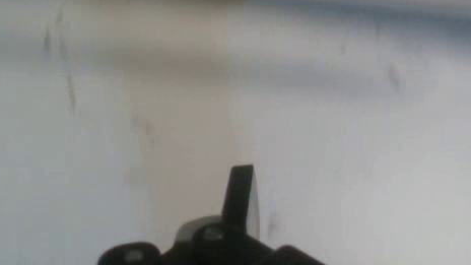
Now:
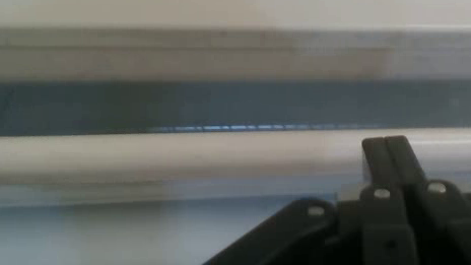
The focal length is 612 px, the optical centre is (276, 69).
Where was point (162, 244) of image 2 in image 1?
[247, 33]
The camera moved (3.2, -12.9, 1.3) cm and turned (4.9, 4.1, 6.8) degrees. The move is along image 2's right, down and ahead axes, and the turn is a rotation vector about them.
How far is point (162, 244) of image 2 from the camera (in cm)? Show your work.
In image 1: (247, 33)
Lens distortion: small
Without the rotation = (247, 33) rotated by (-4.9, -4.1, -6.8) degrees = (202, 92)
Parallax in y = 92 − 244 = -152 px
Pixels from centre = 92 − 69 = 23 px
Depth = (focal length × move down − pixels from centre × move ahead) ÷ parallax = (612 × (-12.9) − 23 × 1.3) ÷ (-152) = (-7894.8 − 29.9) ÷ (-152) = -7924.7 ÷ (-152) = 52.1 cm
